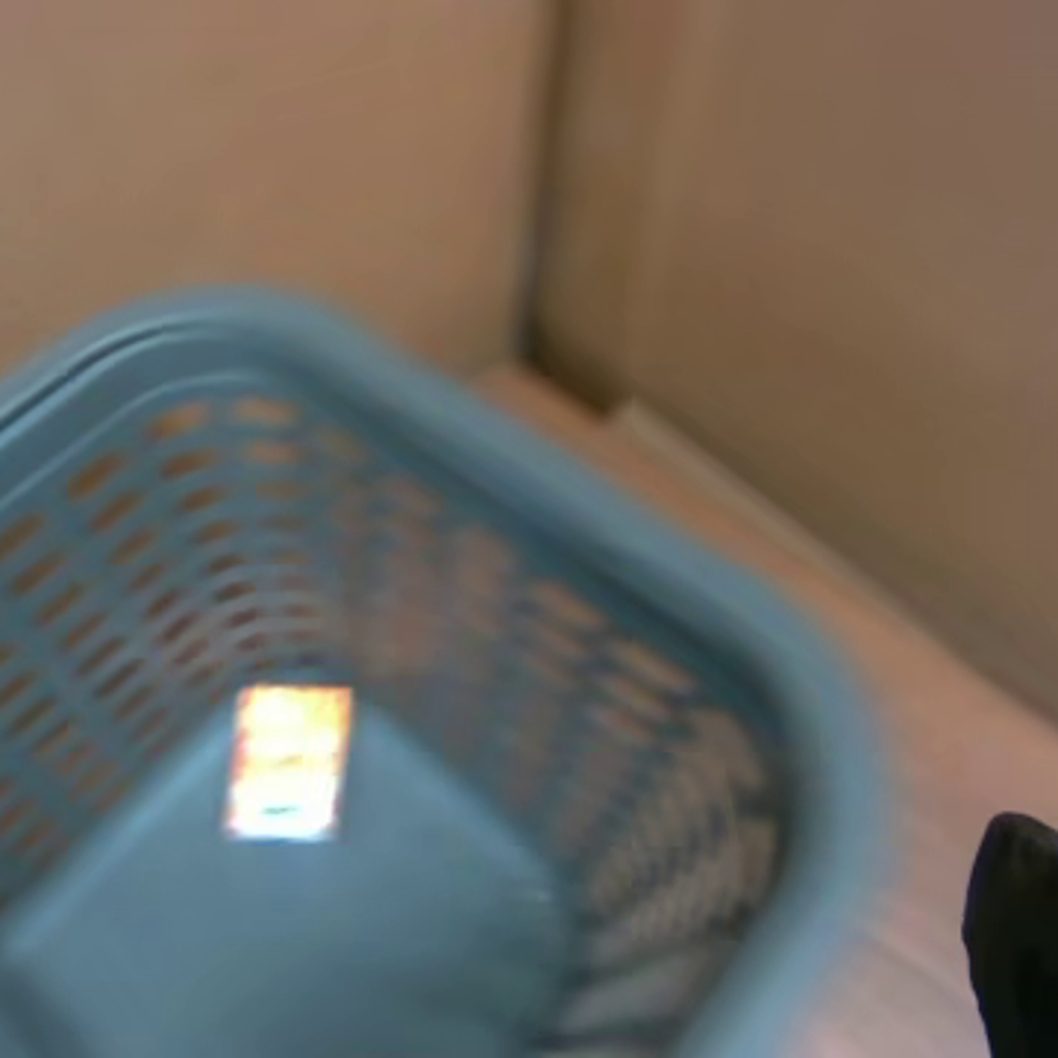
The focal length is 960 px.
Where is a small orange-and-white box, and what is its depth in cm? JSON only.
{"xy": [289, 718], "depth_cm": 49.1}
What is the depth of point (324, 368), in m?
0.34
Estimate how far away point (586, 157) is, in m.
0.59
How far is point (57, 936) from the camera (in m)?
0.46
